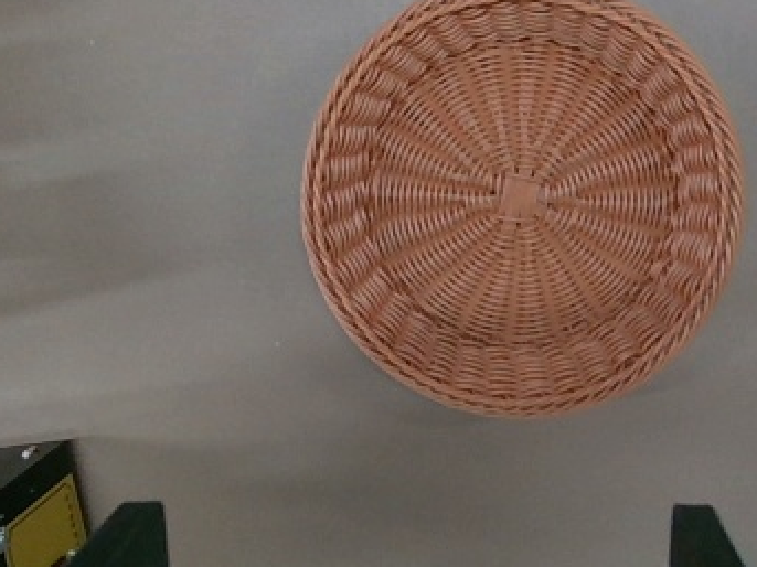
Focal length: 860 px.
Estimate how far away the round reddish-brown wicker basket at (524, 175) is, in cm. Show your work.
Physical span ≈ 29.0 cm
Opposite edges: (303, 196), (742, 196)
Apparent span = 742 − 303 = 439 px
Depth = focal length × physical span ÷ apparent span = 860 × 29.0 ÷ 439 = 56.8 cm
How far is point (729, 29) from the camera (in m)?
0.60
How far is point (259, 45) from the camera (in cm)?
60.8
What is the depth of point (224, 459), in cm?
64.9
